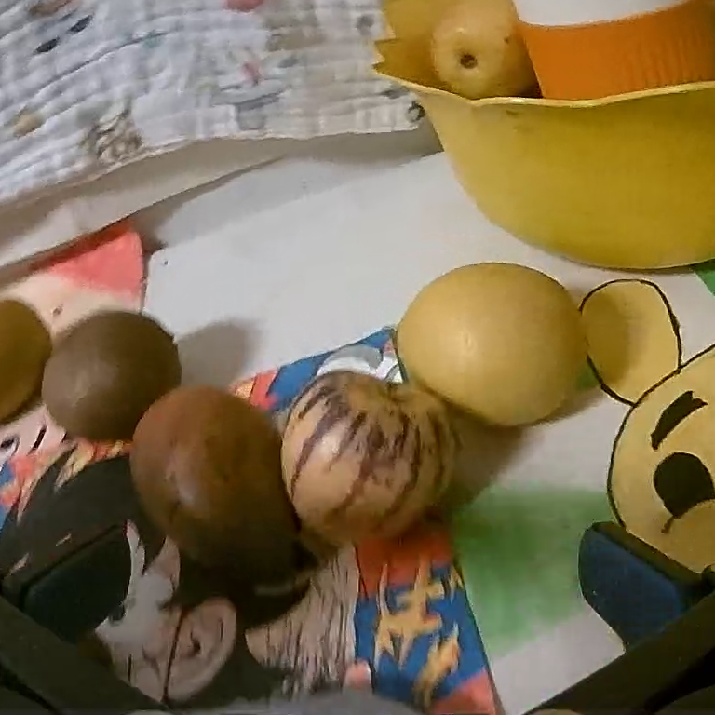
Operator: If I add a logo on one half, which half makes it overlap the yellow lemon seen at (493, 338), left or right?
Robot: right
Operator: For the yellow lemon to have a larger x coordinate than the striped round fruit seen at (370, 448), which way must the x-axis increase across the image: left or right?
Robot: right
Operator: Sorting by position in the frame with the highest in the image listed first, which of the yellow lemon or the striped round fruit seen at (370, 448) comes first?
Robot: the yellow lemon
